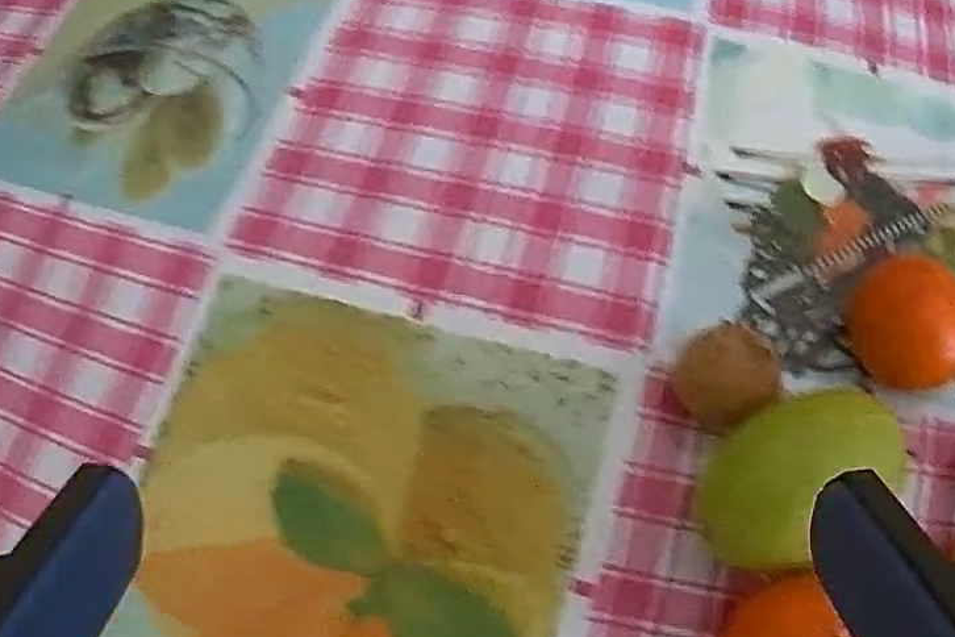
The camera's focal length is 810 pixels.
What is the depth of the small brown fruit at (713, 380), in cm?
18.9
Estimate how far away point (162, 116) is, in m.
0.257
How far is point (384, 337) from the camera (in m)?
0.212
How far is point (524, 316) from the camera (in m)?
0.213
